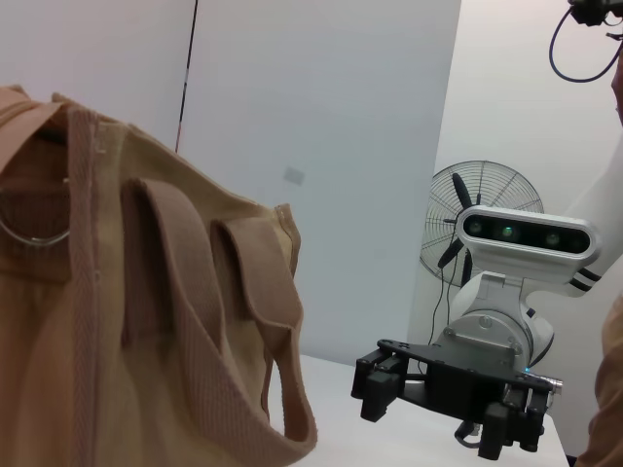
depth at the standing fan seen at (461, 190) ... 2.39 metres
farther target (the spot at pixel (183, 110), the spot at pixel (535, 88)) ... The spot at pixel (535, 88)
the spot at pixel (513, 174) → the standing fan seen at (461, 190) length ... 0.20 metres
the spot at pixel (594, 124) depth estimate ... 2.25 metres
